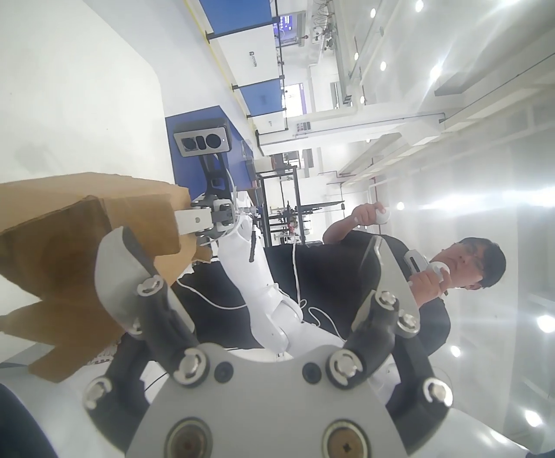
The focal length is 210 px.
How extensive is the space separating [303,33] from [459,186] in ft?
17.05

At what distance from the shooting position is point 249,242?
1.325 ft

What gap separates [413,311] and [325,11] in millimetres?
7104

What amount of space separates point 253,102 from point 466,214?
543.9 centimetres

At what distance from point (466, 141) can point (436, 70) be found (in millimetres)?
1721

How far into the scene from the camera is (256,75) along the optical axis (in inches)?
158.29

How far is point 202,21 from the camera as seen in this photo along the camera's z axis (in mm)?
2811

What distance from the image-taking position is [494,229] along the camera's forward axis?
388.3cm

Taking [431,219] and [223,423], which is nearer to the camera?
[223,423]

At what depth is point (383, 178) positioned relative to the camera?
6.67 meters

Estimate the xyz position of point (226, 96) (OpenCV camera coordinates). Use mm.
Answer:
(-794, -2469, 3810)

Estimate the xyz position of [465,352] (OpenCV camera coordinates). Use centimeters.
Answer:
(419.9, 264.1, 409.5)

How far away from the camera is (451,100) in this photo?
15.155 feet

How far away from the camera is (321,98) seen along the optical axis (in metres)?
5.83

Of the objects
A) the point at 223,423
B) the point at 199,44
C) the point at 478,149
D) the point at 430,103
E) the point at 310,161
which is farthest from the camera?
the point at 310,161

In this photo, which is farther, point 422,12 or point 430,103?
point 430,103

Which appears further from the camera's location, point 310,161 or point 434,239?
point 310,161

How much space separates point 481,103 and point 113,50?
20.233 feet

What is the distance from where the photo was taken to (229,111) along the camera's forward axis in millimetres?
3856

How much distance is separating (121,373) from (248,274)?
36.1 centimetres

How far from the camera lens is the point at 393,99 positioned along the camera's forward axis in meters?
5.21

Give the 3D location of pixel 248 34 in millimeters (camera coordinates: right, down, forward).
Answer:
(-335, -3063, 3104)

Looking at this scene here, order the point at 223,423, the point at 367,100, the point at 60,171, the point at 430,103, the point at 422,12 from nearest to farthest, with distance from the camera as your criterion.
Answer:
the point at 223,423 < the point at 60,171 < the point at 422,12 < the point at 430,103 < the point at 367,100
